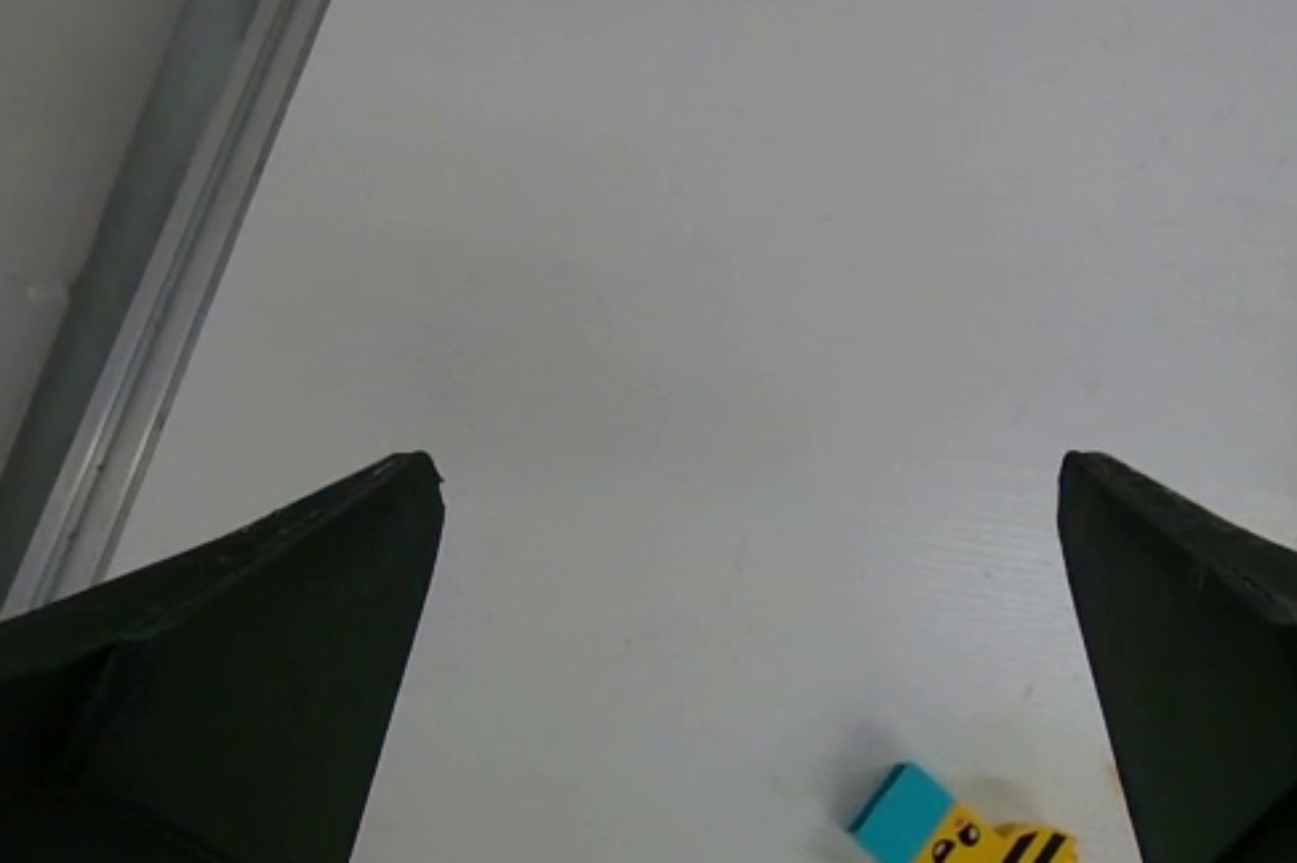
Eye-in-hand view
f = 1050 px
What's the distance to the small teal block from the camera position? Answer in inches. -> The depth of the small teal block is 13.4 inches.
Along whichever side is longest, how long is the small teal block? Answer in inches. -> The actual length of the small teal block is close to 1.2 inches.
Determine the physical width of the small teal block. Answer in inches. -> For the small teal block, the width is 0.8 inches.
